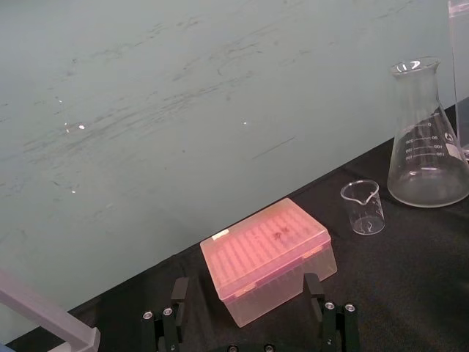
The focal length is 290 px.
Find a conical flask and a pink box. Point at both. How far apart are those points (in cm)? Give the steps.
Conical flask: at (429, 140), depth ≈ 29.5 cm
Pink box: at (267, 257), depth ≈ 27.3 cm
Gap in the image plane ≈ 20.2 cm
Depth gap = 29.5 − 27.3 = 2.2 cm
Distance = √(gap in the image plane² + depth gap²) = √(20.2² + 2.2²) = 20.3 cm
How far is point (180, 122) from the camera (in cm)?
59.7
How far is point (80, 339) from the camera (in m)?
0.316
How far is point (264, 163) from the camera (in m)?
0.682
